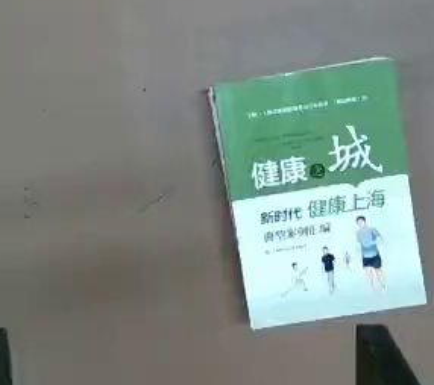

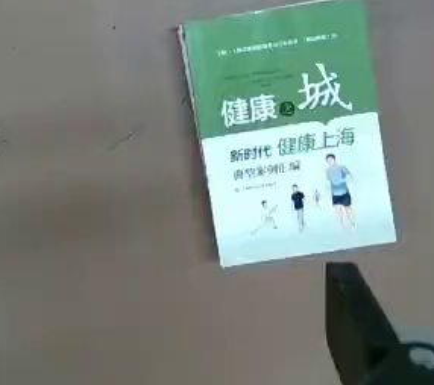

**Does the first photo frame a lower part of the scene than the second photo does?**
no

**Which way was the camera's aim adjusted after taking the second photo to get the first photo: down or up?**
up

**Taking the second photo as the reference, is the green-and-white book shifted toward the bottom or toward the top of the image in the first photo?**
toward the bottom

